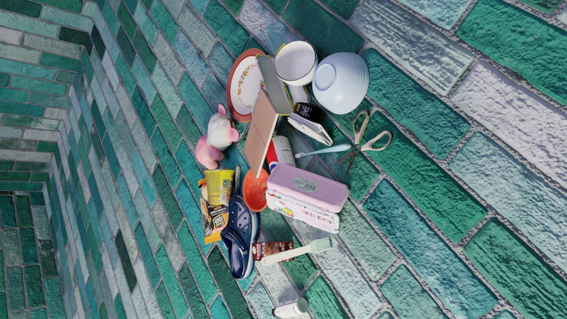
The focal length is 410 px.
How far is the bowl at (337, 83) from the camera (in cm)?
97.1
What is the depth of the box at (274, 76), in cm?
111.3
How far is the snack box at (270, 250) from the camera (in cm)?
112.9
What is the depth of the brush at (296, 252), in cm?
104.4
